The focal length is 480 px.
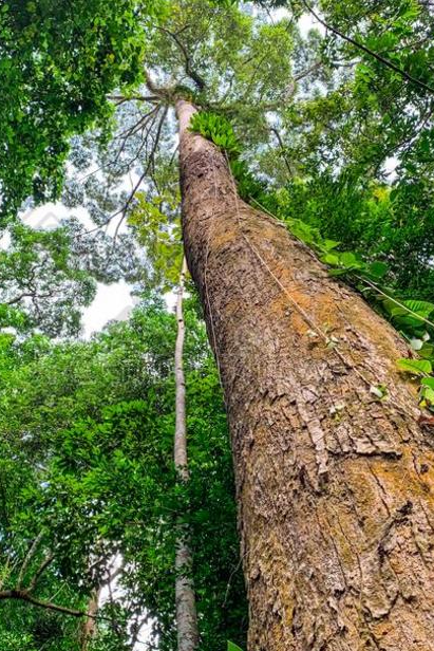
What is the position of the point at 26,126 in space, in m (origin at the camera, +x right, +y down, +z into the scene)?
(-1.63, -1.69, 4.09)

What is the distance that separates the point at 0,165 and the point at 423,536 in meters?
4.34

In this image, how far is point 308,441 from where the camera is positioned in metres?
1.13

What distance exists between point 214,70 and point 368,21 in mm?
4031

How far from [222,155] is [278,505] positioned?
265cm

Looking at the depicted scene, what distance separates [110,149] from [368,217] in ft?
25.6

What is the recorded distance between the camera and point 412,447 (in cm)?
103

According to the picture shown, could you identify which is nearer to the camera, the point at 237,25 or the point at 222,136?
the point at 222,136

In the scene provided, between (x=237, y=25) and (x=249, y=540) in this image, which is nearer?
(x=249, y=540)

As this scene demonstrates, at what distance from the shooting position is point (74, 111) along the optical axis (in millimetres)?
4404

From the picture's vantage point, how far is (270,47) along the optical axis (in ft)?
30.0

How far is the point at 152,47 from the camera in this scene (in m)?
8.26

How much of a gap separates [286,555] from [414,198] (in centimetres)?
321

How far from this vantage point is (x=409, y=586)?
75 centimetres

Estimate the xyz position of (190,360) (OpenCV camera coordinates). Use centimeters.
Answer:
(-43, 58, 755)

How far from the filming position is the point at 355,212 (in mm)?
3417

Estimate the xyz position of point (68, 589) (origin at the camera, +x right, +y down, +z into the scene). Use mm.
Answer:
(-2034, 3608, 6107)

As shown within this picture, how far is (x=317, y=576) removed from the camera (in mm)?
872

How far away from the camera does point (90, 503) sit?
135 inches

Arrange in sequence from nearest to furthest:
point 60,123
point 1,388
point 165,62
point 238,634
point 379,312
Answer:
point 379,312, point 238,634, point 60,123, point 1,388, point 165,62

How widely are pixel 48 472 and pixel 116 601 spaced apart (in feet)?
5.05

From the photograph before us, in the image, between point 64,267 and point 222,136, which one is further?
point 64,267

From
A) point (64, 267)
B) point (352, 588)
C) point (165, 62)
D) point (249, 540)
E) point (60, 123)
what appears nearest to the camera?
point (352, 588)
